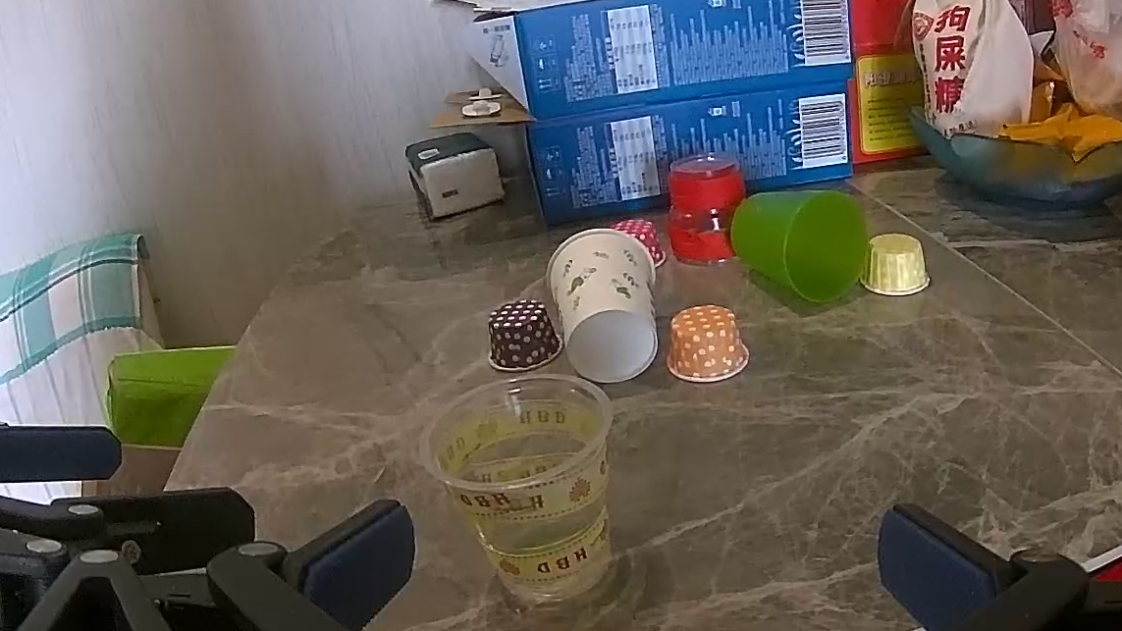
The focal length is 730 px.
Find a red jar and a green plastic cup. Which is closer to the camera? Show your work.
Red jar: at (707, 192), depth ≈ 54.5 cm
Green plastic cup: at (805, 241), depth ≈ 47.1 cm
Compare the depths: 47.1 < 54.5
Answer: green plastic cup
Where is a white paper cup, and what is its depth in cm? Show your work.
Location: (598, 272)
Opposite edges: (556, 307), (654, 304)
Size in the image = √((654 - 556)² + (307 - 304)²) = 98 px
True size ≈ 5.7 cm
Depth = focal length · true size / size in the image = 730 · 5.7 / 98 = 42.5 cm
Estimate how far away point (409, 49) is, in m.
0.81
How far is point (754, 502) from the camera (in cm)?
32.9
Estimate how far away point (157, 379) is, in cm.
55.1
